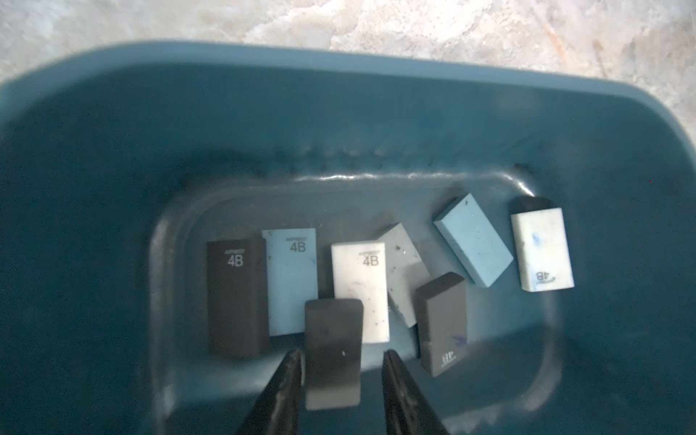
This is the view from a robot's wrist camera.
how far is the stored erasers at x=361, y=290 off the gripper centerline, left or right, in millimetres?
8 mm right
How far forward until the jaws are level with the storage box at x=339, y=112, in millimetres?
about 26 mm
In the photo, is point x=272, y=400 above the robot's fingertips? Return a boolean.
false
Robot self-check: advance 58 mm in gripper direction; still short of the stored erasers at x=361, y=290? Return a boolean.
false
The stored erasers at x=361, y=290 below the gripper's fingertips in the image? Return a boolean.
false
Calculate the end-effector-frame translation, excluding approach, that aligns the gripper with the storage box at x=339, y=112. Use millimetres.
1 mm left / 81 mm up
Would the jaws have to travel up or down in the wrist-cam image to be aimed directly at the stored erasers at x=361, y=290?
up
